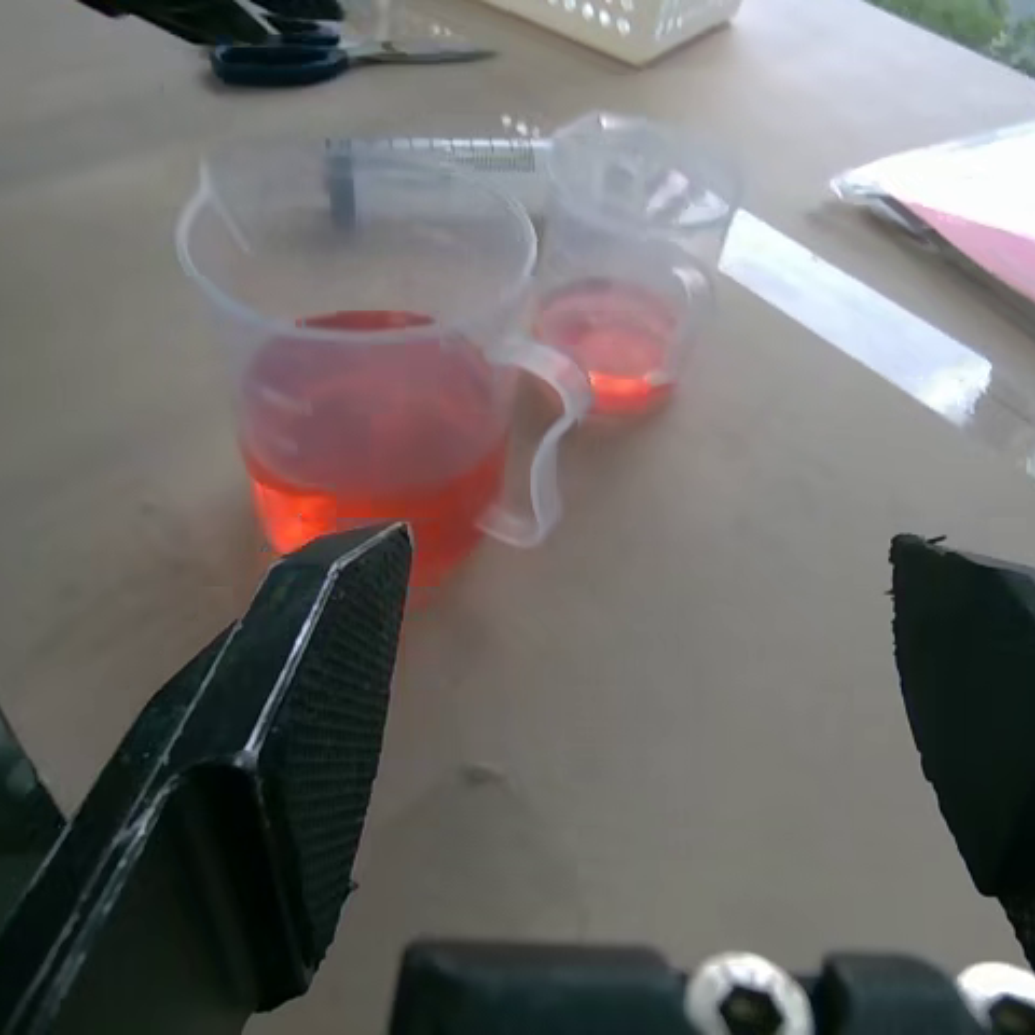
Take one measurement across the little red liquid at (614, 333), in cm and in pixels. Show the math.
Actual size ~ 5.8 cm
Opposite edges: (574, 282), (664, 398)
Size in the image = sqrt((664 - 574)**2 + (398 - 282)**2) = 147 px
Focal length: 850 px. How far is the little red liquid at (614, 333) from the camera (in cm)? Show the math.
Depth = focal length * actual size / size in the image = 850 * 5.8 / 147 = 33.5 cm
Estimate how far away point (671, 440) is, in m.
0.33
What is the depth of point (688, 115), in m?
0.52
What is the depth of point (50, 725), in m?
0.23
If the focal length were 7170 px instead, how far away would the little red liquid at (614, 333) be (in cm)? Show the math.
Depth = focal length * actual size / size in the image = 7170 * 5.8 / 147 = 282.9 cm
